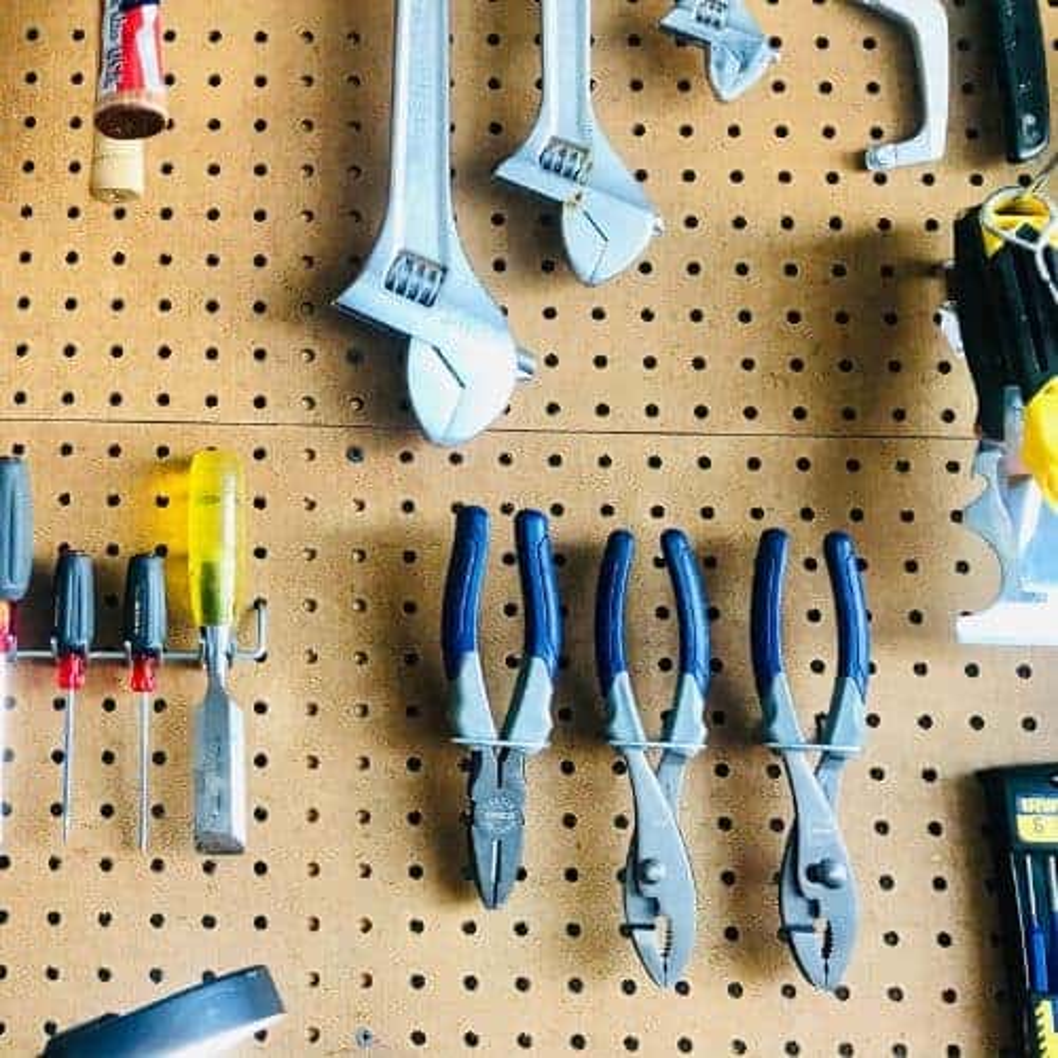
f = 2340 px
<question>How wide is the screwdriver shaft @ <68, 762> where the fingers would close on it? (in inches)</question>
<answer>0.2</answer>
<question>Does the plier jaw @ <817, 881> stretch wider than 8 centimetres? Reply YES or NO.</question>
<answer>NO</answer>
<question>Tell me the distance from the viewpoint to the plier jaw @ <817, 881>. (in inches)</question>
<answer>50.2</answer>
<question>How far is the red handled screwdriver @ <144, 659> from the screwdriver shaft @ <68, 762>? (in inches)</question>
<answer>2.9</answer>
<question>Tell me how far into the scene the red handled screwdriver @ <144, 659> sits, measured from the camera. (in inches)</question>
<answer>51.1</answer>
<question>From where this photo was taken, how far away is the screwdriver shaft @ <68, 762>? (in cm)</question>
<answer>130.7</answer>
